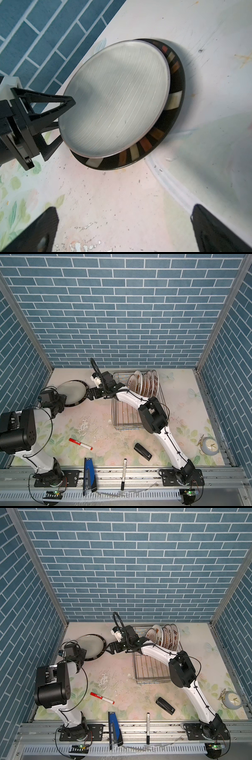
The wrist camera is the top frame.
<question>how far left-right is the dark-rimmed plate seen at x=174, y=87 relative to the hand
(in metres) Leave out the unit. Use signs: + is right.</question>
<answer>0.074</answer>
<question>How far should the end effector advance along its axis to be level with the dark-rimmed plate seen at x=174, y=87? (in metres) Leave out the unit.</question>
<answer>0.135</answer>
